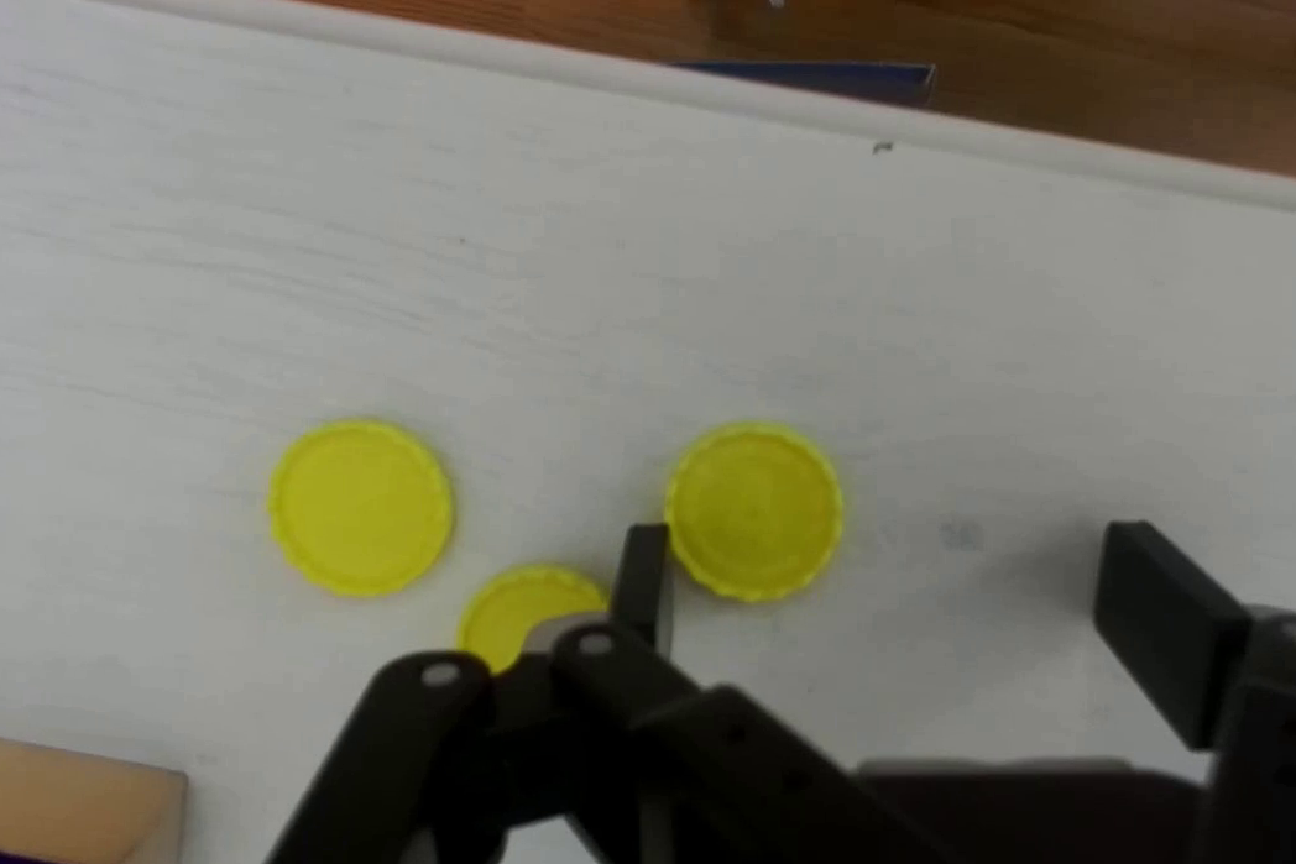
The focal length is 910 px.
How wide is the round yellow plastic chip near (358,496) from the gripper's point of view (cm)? 3.2 cm
